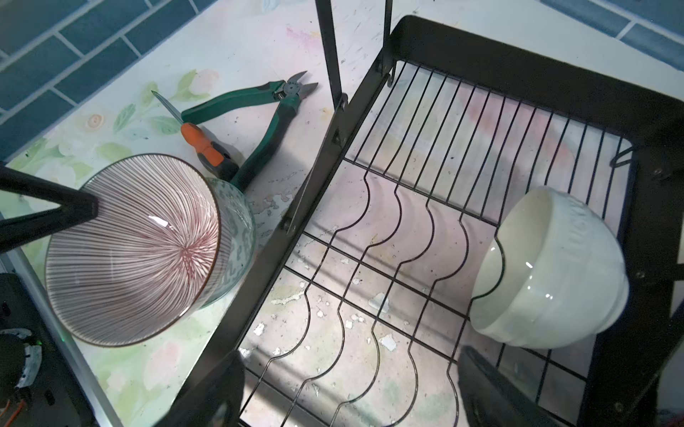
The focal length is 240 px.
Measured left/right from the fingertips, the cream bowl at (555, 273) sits 0.12 m right.
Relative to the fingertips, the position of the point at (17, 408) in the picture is lower.
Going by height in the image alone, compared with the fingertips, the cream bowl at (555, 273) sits higher.
